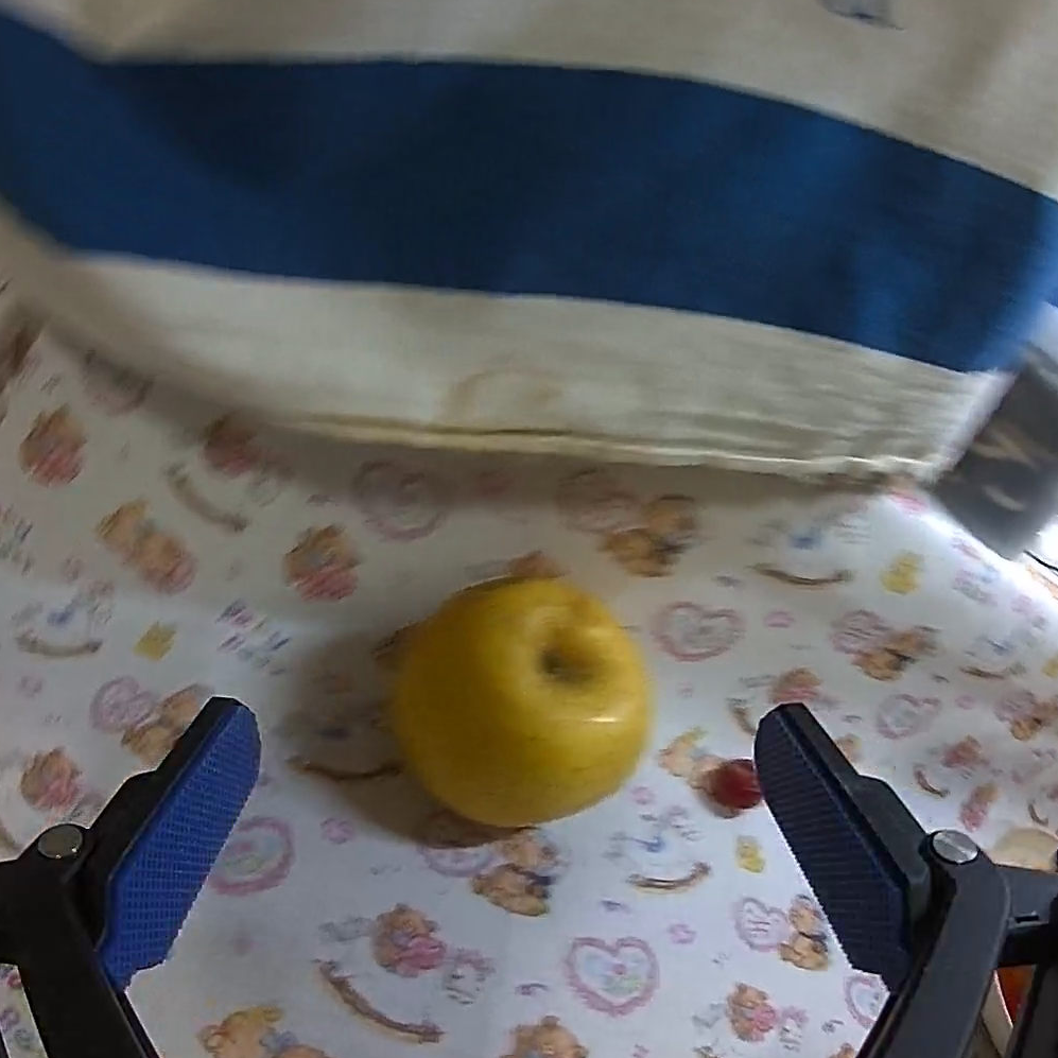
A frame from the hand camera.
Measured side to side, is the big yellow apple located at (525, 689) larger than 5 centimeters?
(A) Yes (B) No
(A) Yes
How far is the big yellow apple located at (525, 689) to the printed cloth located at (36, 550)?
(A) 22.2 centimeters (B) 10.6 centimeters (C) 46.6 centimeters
(A) 22.2 centimeters
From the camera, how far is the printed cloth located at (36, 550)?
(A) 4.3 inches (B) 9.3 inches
(B) 9.3 inches
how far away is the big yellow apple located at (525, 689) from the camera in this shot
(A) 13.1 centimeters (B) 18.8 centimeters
(B) 18.8 centimeters
